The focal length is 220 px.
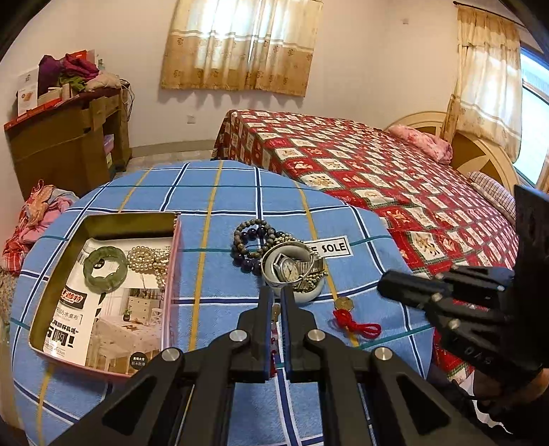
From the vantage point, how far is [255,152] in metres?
0.86

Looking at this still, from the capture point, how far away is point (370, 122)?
2411 millimetres

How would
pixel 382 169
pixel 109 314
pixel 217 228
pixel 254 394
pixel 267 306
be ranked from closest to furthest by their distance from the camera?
pixel 267 306, pixel 254 394, pixel 109 314, pixel 217 228, pixel 382 169

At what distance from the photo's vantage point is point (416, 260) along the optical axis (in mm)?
328

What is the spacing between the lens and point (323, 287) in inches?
10.01

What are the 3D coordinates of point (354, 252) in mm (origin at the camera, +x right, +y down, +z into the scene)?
(116, 42, 299)

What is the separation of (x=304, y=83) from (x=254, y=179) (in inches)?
85.67

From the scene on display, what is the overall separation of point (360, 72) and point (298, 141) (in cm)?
229.9

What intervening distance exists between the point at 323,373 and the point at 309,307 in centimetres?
17.7

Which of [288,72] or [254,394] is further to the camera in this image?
[288,72]

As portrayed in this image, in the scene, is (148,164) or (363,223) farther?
(148,164)

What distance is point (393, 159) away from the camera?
0.92m

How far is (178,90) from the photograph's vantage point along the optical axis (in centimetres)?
167.9

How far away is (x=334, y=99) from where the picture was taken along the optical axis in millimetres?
2277

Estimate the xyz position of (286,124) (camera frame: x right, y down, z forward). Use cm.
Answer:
(5.9, -50.9, 104.3)

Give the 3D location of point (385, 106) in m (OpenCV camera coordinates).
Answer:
(1.333, -1.434, 2.118)

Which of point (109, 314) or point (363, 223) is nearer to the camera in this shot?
point (109, 314)

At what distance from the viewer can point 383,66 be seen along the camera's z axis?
6.405 feet

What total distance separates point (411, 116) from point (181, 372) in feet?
8.77

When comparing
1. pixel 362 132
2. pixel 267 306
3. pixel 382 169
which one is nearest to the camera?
pixel 267 306

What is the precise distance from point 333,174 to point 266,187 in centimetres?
24.3

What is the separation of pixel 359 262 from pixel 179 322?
0.24 metres

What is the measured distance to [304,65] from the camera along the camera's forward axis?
187.4 centimetres
